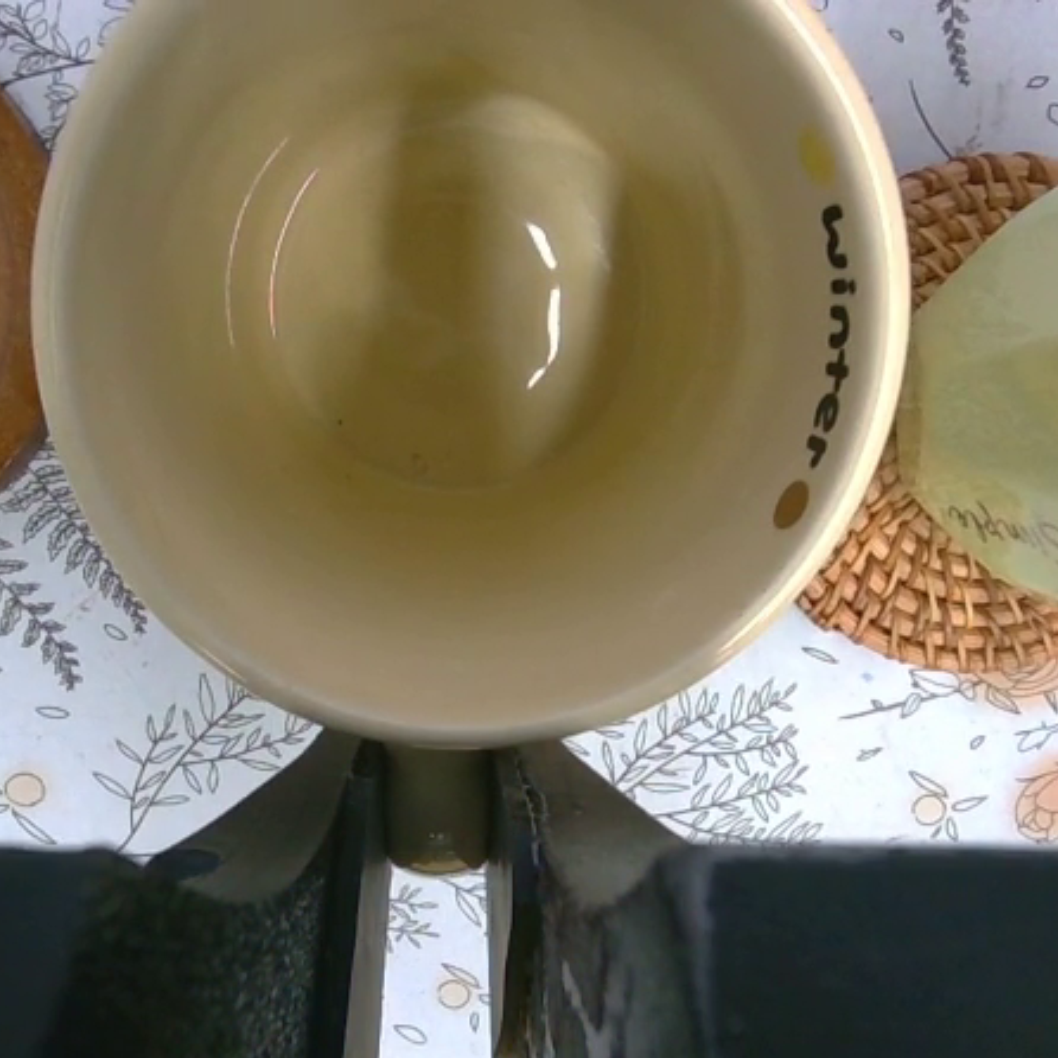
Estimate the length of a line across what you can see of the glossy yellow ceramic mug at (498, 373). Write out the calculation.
Real size ~ 8.0 cm
Opposite edges: (41, 373), (897, 373)
Size in pixels = 897 - 41 = 856 px
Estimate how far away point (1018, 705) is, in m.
0.208
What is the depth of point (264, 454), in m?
0.121
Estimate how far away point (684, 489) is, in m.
0.110
